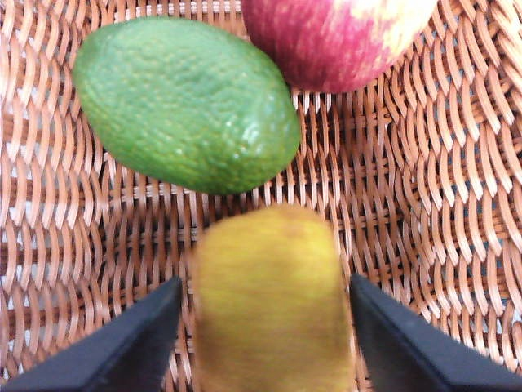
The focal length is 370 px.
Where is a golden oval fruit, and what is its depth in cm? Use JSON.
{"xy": [269, 298], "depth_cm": 10.9}
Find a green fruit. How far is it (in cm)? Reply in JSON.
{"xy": [183, 101], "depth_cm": 11.6}
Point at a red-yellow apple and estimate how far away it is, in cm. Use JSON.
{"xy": [334, 37], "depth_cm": 11.9}
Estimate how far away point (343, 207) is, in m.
0.17
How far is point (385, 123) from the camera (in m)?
0.17
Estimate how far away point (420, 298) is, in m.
0.16
